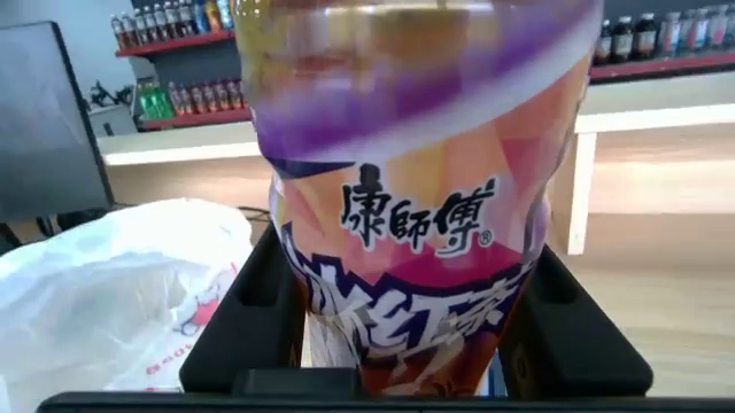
<question>Need depth of the point at column 39, row 139 from the camera.</question>
<answer>60 cm.</answer>
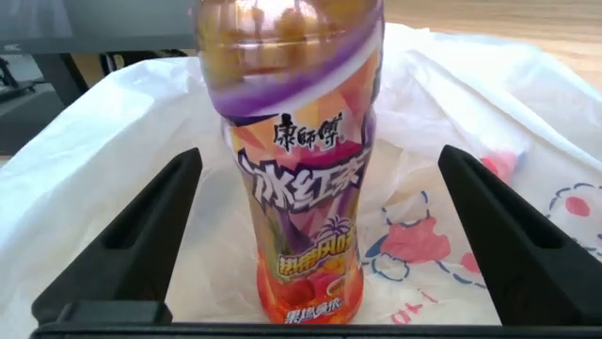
<question>Need depth of the bottle @ column 301, row 188 from the camera.</question>
<answer>11 cm.</answer>
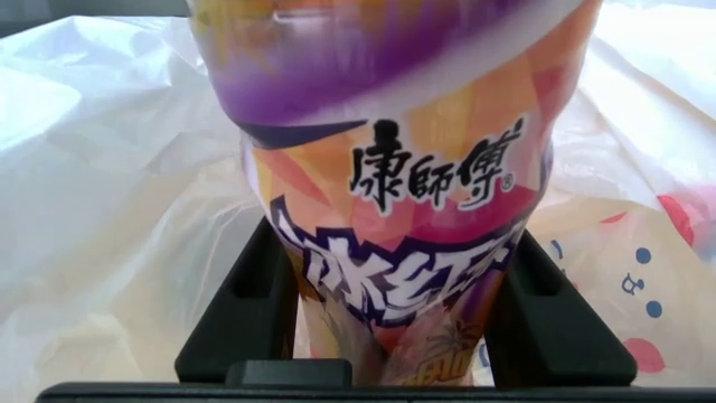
<question>Need depth of the pale pack @ column 642, row 279 from the camera.</question>
<answer>17 cm.</answer>
